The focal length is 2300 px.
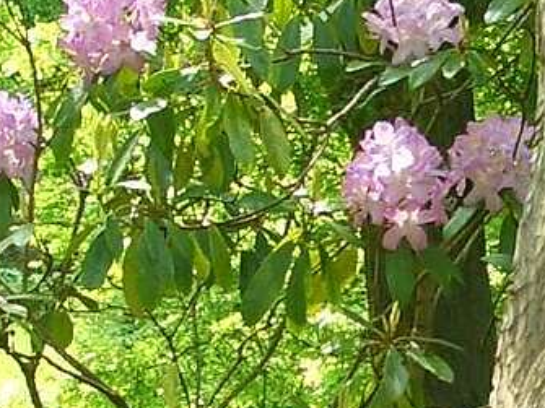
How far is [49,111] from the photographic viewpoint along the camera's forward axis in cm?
273

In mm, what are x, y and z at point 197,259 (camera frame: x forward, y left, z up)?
(2597, 82, -62)

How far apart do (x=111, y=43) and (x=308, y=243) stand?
0.36 meters

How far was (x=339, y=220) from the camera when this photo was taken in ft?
8.76

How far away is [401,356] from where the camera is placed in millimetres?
2550

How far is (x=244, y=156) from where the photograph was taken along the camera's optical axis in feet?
7.84

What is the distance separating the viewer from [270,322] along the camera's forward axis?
9.69 feet

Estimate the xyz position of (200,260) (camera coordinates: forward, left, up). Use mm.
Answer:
(2613, 79, -64)

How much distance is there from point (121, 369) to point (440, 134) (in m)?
2.56

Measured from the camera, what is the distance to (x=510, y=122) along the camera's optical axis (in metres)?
2.39

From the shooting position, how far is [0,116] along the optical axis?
255 cm

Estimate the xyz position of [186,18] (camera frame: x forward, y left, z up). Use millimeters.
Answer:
(2509, 92, 200)

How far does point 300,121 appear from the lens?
9.91 feet

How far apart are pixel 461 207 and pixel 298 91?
1.71 m

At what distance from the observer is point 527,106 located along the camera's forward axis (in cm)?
297

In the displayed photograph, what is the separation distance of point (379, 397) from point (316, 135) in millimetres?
473

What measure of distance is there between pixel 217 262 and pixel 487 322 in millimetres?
2199
